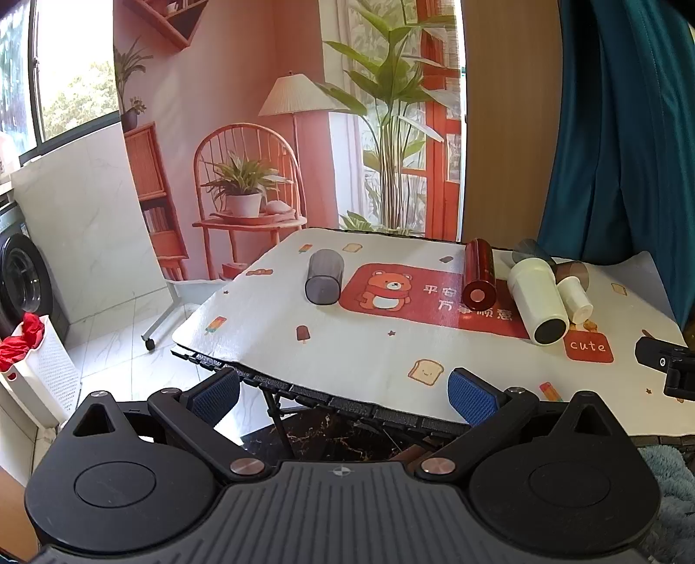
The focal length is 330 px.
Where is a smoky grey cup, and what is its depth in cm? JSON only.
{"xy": [323, 277], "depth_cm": 54.1}
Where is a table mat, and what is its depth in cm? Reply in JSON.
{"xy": [369, 347], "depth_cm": 47.7}
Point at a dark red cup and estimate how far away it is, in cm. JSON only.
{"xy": [478, 273], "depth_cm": 53.0}
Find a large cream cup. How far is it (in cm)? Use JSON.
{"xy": [537, 299], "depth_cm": 43.4}
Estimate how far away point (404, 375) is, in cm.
42.5
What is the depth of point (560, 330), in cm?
41.1
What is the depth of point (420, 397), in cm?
39.1
